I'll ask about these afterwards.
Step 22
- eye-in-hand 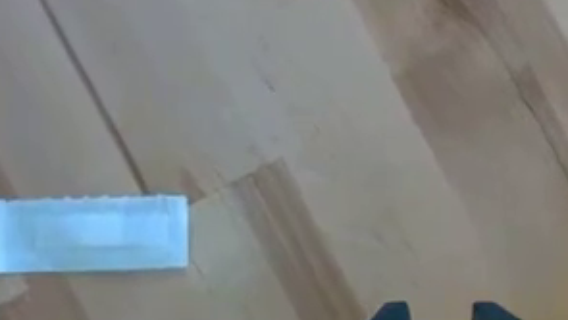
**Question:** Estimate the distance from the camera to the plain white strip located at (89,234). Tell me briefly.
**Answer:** 0.206m, roughly.

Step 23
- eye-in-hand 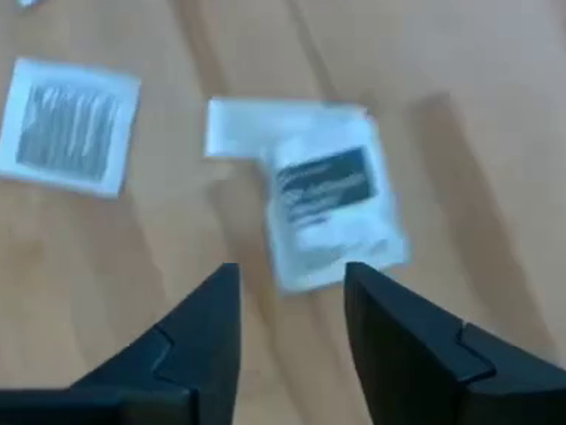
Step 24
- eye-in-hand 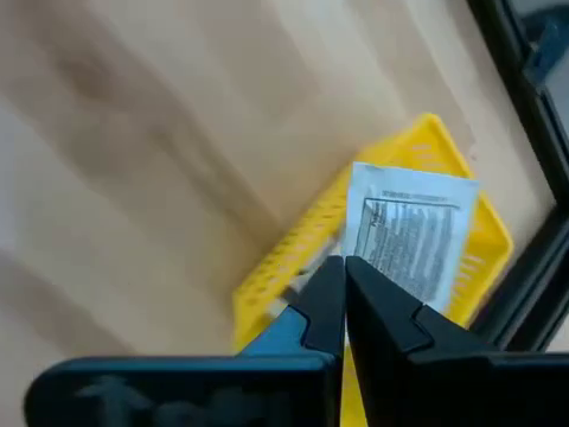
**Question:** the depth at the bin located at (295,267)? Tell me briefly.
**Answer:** About 0.176m.

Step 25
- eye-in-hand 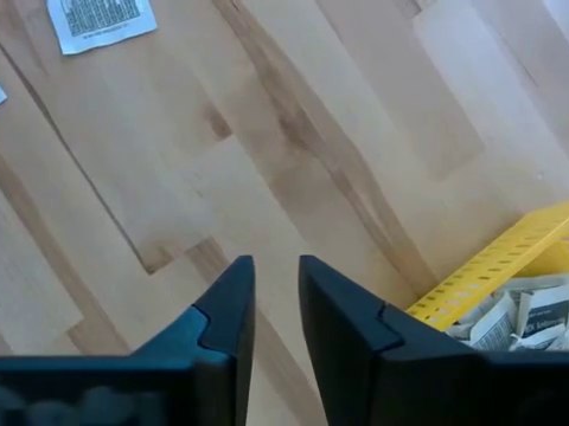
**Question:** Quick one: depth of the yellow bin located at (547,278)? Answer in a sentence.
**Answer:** The camera is 0.247m from the yellow bin located at (547,278).

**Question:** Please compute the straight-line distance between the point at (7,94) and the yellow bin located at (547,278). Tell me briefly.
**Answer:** Around 0.337m, point to point.

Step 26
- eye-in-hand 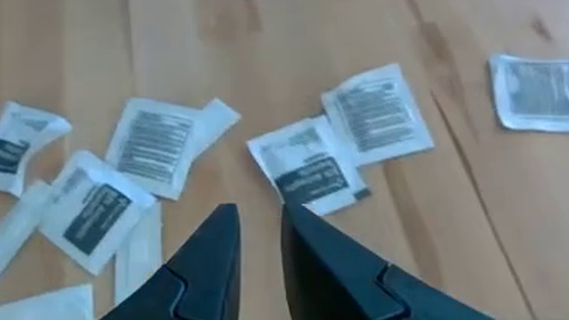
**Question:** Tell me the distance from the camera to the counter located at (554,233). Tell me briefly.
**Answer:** 0.262m from the camera.

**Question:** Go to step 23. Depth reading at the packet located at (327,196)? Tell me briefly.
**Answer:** Looks like 0.187m.

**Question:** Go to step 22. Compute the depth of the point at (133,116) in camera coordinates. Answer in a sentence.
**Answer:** It's roughly 0.210m from the lens.

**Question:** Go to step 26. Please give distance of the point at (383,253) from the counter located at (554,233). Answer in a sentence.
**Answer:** It comes to 0.087m.

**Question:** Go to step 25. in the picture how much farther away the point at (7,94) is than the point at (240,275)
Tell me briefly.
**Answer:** by 0.116m

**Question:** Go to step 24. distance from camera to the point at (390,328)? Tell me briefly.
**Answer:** 0.067m or so.

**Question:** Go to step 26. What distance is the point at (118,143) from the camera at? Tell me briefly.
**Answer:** Estimated at 0.275m.

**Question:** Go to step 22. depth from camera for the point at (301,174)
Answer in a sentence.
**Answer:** It's roughly 0.204m from the lens.

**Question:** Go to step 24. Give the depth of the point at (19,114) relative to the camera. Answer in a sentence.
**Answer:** The point at (19,114) sits about 0.175m away.

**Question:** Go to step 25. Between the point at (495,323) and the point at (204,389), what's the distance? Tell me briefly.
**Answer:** Around 0.232m.

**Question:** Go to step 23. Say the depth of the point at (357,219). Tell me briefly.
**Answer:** 0.186m from the camera.

